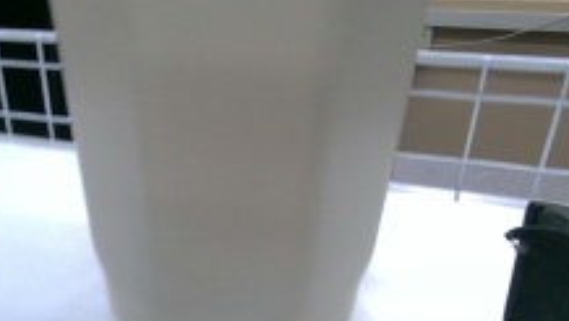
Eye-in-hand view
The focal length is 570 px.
**Question:** Work out how far pixel x=377, y=137 is from the camera's viewpoint. Use a full sentence.
**Answer:** The camera is separated from pixel x=377, y=137 by 0.12 m.

**Question:** How far away does pixel x=272, y=92 sit from the point where this was shot? Use a full sentence.
**Answer:** The estimated depth of pixel x=272, y=92 from the camera is 0.10 m.

**Question:** Compare the depth of pixel x=379, y=183 and pixel x=332, y=110; which is closer to the camera? Use a full sentence.
**Answer:** In the comparison between pixel x=379, y=183 and pixel x=332, y=110, the closer to the camera is pixel x=332, y=110.

**Question:** From this vantage point, how far off is pixel x=139, y=19? Use a full sentence.
**Answer:** The depth of pixel x=139, y=19 is 0.10 m.

